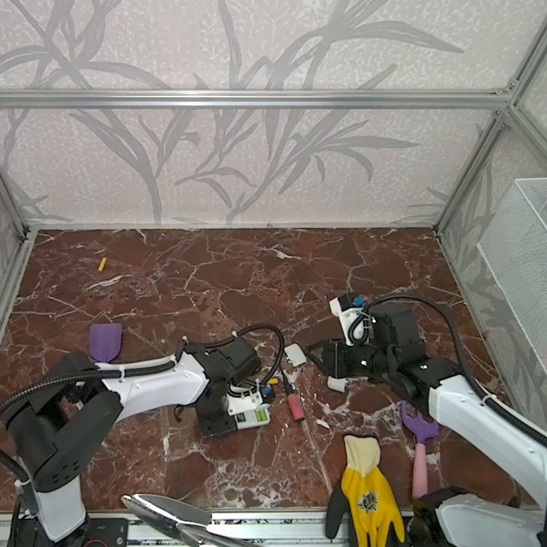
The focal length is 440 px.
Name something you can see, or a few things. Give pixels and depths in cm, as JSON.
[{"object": "metal garden trowel", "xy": [194, 525], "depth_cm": 78.5}]
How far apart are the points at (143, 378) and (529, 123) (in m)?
0.955
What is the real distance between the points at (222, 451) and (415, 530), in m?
0.346
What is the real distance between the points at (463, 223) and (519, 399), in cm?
47.3
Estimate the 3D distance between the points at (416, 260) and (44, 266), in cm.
99.0
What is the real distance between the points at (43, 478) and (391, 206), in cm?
112.0
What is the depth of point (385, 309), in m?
0.699
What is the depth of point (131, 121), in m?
1.042
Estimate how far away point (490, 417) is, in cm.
52.5
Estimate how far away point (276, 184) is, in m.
1.189
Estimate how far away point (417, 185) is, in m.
1.190
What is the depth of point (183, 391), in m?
0.614
